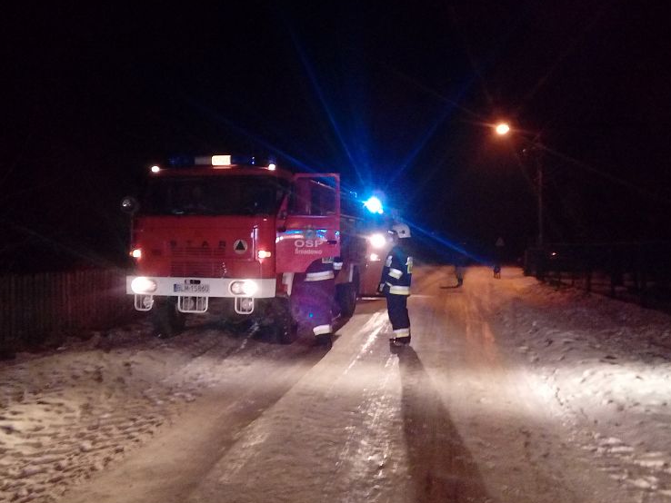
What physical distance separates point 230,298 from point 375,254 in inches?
302

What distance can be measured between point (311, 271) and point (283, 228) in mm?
990

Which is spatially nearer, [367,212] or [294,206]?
[294,206]

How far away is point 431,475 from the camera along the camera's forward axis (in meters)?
5.29

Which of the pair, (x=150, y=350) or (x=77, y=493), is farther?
(x=150, y=350)

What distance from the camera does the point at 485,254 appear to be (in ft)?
118

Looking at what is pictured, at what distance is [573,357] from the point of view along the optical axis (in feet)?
32.7

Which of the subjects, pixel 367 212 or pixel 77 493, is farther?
pixel 367 212

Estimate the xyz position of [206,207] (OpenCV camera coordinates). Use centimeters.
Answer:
(-208, -71, 1059)

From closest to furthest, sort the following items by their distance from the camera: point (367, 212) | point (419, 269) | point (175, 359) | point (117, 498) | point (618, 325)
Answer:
point (117, 498), point (175, 359), point (618, 325), point (367, 212), point (419, 269)

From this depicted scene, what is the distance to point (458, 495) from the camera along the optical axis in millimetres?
4927

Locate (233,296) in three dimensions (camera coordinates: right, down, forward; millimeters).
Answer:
(-1594, 702, 10179)

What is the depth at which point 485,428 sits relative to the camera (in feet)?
21.5

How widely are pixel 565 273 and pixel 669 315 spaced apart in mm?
10271

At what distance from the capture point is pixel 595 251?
2074 centimetres

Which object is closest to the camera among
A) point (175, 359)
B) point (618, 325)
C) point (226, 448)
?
point (226, 448)

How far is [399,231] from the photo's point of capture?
10.9m

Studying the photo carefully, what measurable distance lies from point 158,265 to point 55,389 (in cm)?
301

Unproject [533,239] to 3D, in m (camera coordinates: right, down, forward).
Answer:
(13.03, -0.81, 42.92)

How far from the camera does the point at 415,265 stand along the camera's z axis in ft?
129

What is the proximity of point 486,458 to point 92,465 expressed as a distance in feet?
11.1

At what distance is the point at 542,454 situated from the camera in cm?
582

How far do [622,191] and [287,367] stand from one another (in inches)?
898
